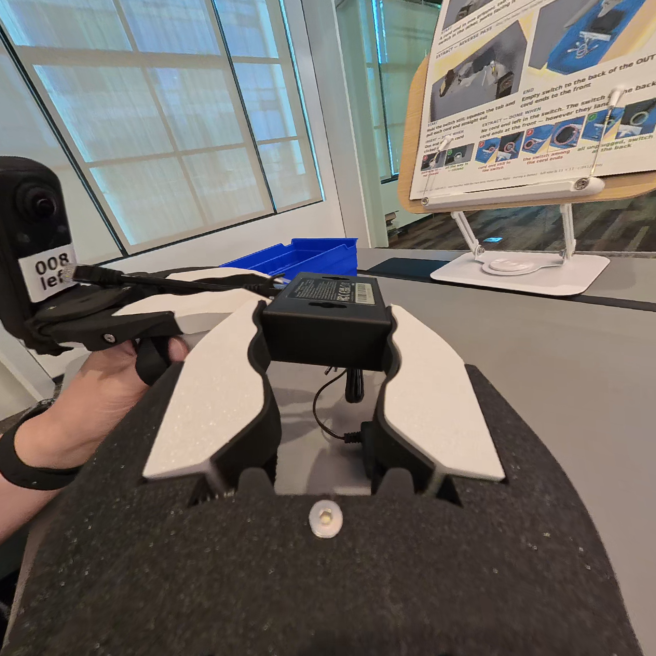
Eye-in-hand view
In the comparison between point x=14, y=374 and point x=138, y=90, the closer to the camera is point x=14, y=374.
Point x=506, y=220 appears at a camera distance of 11.9ft.
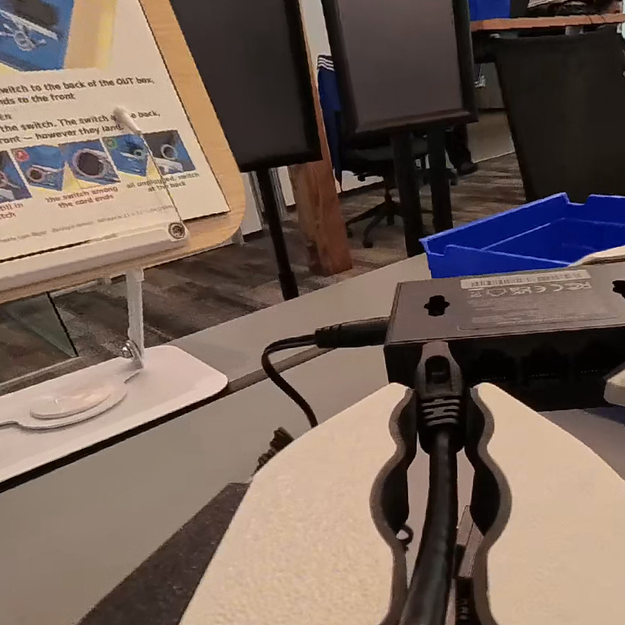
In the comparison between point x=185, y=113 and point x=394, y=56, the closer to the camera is point x=185, y=113.
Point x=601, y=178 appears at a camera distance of 4.4ft.
